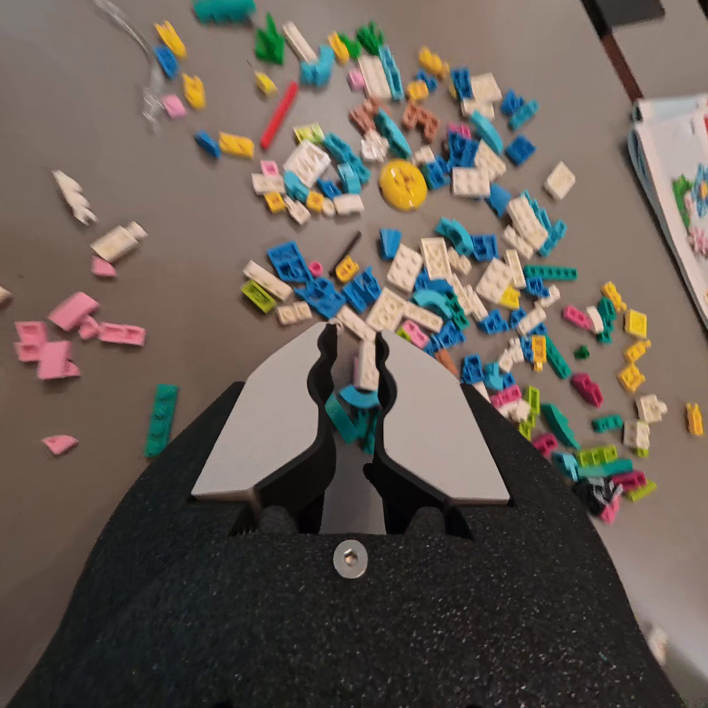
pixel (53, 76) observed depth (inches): 6
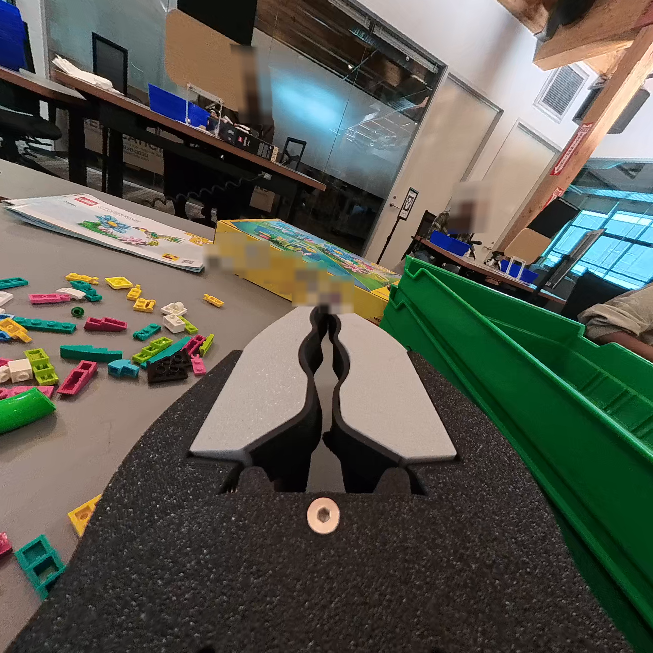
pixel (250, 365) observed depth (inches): 3
